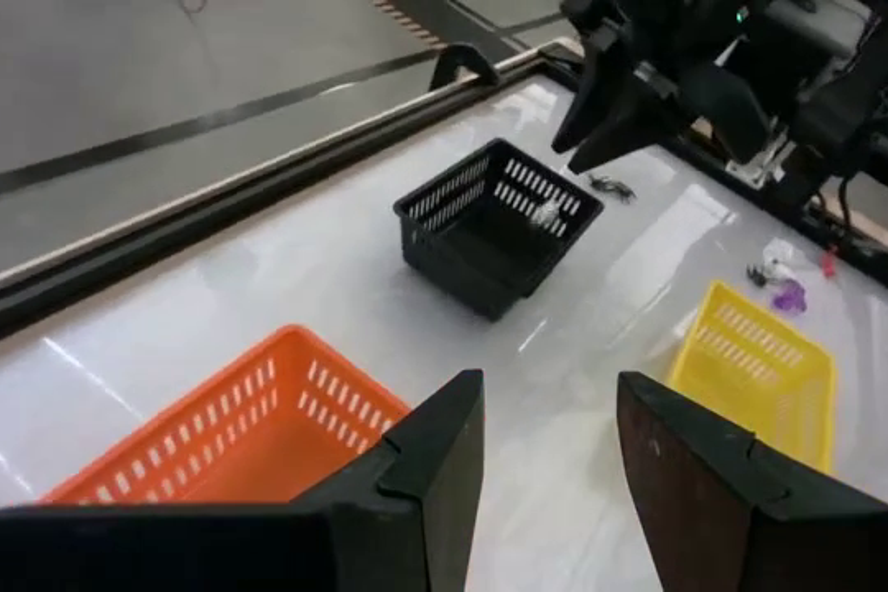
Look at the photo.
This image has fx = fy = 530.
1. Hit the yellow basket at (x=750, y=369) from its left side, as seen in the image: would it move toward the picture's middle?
No.
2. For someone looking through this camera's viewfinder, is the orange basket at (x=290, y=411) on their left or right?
Left.
